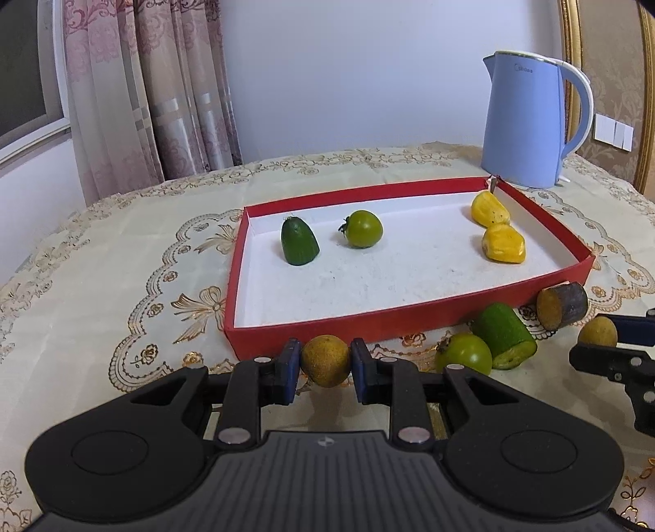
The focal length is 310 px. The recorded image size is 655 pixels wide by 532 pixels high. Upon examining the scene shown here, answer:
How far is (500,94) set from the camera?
38.3cm

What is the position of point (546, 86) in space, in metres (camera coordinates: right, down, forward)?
(0.352, -0.295, 0.323)

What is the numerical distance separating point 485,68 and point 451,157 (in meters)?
0.757

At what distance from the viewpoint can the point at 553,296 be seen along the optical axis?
0.182m

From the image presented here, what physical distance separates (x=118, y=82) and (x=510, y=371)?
39.20 inches

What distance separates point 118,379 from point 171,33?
96.2 cm

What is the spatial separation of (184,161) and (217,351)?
0.812 meters

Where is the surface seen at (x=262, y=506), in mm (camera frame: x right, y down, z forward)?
(-11, 41, 41)

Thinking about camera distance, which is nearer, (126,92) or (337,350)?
(337,350)

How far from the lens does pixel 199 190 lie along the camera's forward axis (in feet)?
1.608

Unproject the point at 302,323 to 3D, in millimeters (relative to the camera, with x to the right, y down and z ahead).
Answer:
(-14, 31, 181)

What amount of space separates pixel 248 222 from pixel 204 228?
0.276 feet

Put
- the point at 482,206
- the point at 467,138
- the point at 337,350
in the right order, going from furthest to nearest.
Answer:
1. the point at 467,138
2. the point at 482,206
3. the point at 337,350

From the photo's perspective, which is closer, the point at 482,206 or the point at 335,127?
the point at 482,206

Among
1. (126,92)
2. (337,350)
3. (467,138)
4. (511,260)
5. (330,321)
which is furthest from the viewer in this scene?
(467,138)

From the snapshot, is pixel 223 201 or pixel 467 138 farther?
pixel 467 138

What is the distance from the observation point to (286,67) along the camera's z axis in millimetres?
1017

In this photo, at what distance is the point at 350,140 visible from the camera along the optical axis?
1.157m

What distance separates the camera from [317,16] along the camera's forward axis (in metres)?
0.870

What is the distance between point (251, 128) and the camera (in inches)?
47.05

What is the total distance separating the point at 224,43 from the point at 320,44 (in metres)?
0.413

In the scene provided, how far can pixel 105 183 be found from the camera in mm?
687

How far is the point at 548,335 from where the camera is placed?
188mm
